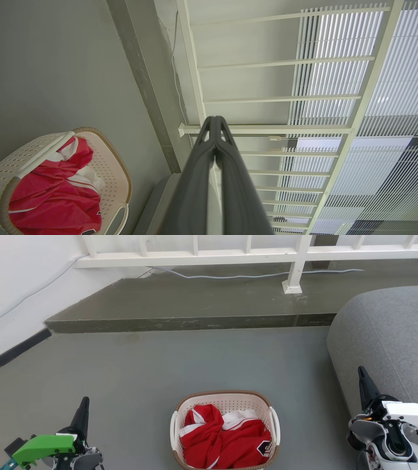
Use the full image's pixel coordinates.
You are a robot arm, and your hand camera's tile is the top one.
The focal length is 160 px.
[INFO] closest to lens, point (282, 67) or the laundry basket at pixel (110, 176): the laundry basket at pixel (110, 176)
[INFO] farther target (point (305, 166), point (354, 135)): point (305, 166)
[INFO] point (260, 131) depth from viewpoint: 0.945 meters
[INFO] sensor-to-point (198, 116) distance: 1.227 meters
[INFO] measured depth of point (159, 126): 0.864 meters
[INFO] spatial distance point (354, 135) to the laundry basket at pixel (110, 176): 1.160 meters
